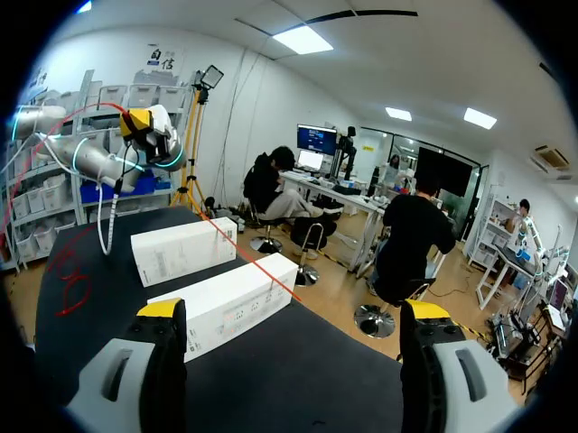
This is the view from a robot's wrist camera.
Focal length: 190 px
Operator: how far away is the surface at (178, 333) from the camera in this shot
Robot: around 0.06 meters
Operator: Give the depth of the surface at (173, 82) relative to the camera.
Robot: around 1.47 meters
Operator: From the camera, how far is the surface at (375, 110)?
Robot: around 3.95 meters
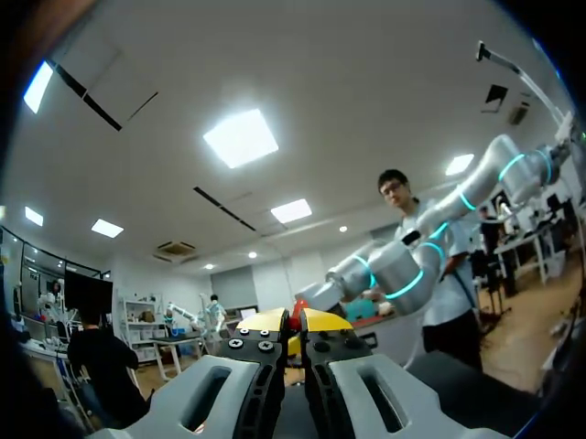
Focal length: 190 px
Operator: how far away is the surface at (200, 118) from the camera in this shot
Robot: around 1.36 meters
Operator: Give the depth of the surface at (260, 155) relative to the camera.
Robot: around 1.94 meters
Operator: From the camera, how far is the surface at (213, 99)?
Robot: around 1.24 meters
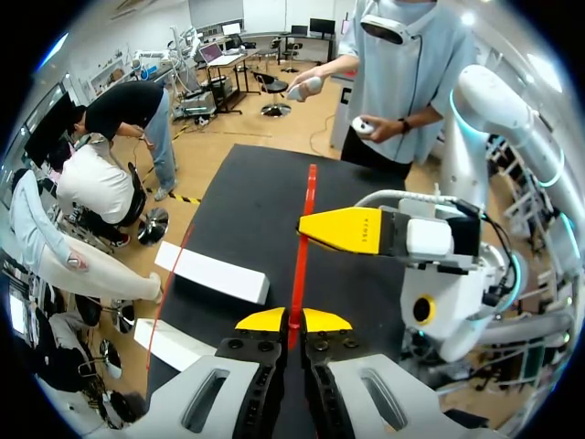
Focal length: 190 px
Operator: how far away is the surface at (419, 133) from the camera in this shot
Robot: around 0.53 meters
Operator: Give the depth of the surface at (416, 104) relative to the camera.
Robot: around 0.44 meters
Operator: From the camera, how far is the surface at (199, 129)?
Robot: around 1.97 meters
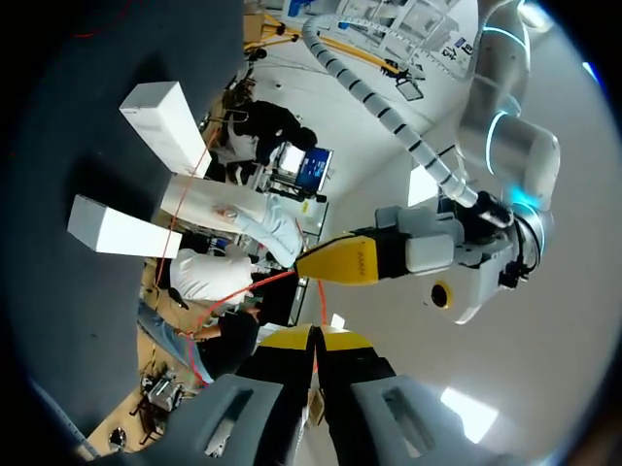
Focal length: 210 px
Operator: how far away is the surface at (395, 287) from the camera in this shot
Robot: around 2.38 meters
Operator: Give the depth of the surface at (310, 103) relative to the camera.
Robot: around 2.52 meters
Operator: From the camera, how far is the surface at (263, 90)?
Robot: around 2.35 meters
